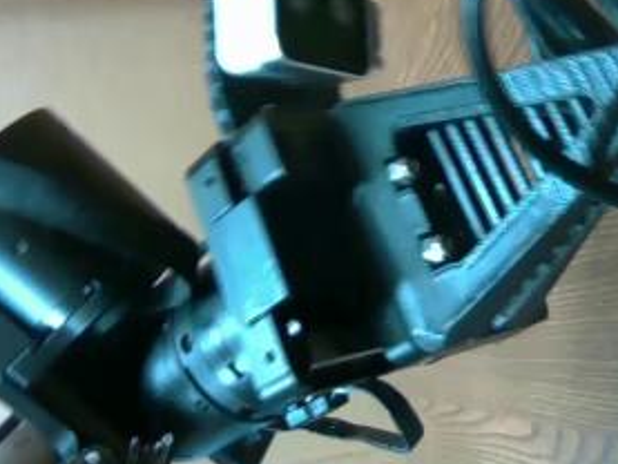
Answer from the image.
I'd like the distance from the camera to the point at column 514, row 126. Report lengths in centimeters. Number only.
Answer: 15.7
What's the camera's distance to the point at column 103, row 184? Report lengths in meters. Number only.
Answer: 0.236
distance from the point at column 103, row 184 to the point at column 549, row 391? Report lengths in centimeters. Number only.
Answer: 30.2
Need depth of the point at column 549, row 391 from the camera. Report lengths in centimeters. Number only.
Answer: 42.4
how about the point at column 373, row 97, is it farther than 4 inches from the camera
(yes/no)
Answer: Yes.
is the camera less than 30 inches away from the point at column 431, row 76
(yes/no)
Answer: Yes.
